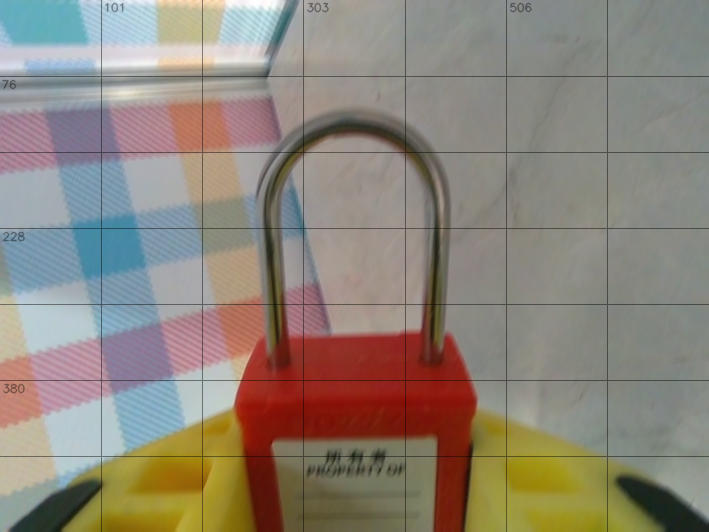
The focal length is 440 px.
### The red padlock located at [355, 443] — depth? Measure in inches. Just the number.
2.9

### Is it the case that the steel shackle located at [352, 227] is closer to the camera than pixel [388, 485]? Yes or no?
No.

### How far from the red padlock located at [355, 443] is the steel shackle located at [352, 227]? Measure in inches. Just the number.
19.5

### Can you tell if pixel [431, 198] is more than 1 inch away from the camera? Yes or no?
Yes.

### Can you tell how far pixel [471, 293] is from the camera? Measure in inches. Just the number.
14.9

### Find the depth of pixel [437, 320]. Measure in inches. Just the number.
3.1

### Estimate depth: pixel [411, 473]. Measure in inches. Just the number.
3.0

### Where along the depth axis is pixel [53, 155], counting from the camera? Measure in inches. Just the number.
25.5

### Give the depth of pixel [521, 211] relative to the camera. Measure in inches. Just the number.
12.2

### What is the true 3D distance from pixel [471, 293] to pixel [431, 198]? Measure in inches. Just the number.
12.5

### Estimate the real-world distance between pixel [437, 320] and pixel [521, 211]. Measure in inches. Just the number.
10.2

